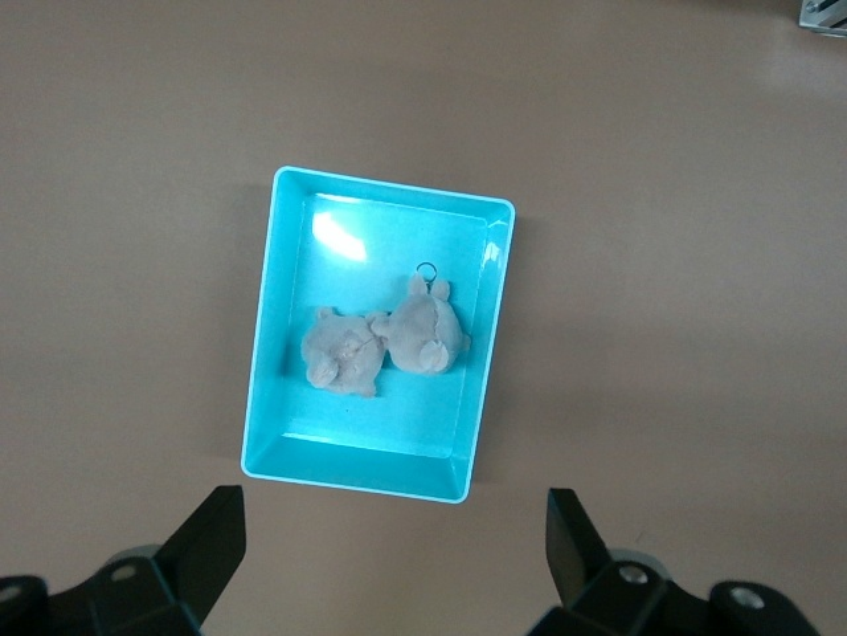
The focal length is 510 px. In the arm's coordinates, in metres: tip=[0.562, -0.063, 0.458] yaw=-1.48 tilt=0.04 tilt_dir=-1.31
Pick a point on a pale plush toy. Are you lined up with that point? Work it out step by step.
Pale plush toy: pixel (342, 351)
Spot straight below the gripper: (404, 352)
Gap right in the picture ~ -0.067 m
Gap up in the picture ~ 0.002 m
Picture right, in the arm's axes = (cos(yaw), sin(yaw)) = (cos(-1.48), sin(-1.48)) = (0.091, -0.996)
Picture up, in the arm's axes = (-sin(yaw), cos(yaw)) = (0.996, 0.091)
Move = gap right * picture right + gap up * picture up = -0.067 * (0.091, -0.996) + 0.002 * (0.996, 0.091) = (-0.004, 0.067) m
Goal = tip + move = (0.562, -0.063) + (-0.004, 0.067) = (0.558, 0.004) m
Length of the move = sqrt((-0.004)**2 + 0.067**2) = 0.067 m
Lined up (within 0.02 m)? 0.067 >= 0.02, so no
